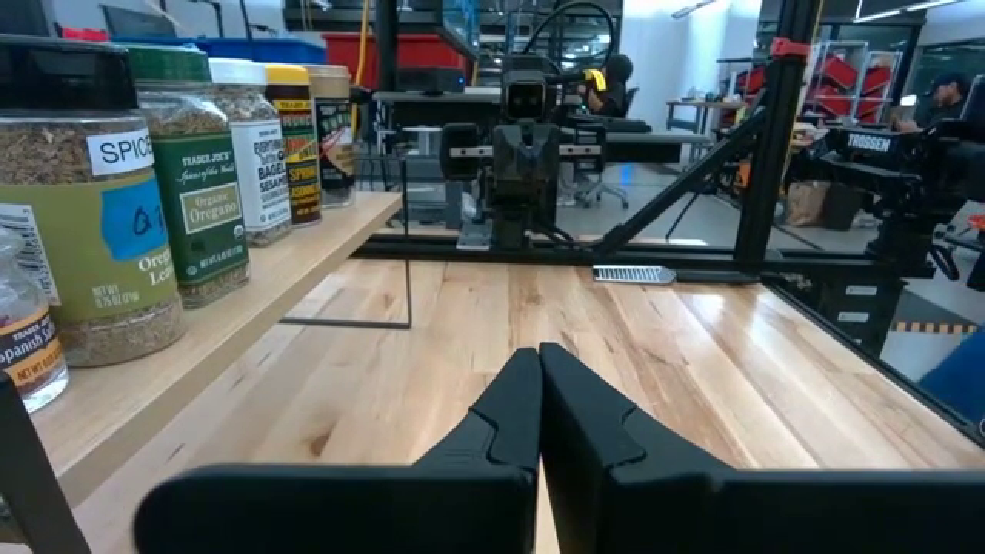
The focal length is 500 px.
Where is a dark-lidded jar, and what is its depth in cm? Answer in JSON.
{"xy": [186, 117], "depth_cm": 20.5}
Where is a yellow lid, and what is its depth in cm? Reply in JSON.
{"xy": [285, 74], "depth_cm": 32.4}
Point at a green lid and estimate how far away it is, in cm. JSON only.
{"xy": [173, 63], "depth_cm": 19.8}
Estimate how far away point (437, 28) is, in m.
1.201
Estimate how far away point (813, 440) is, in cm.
38.4
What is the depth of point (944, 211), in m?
0.705
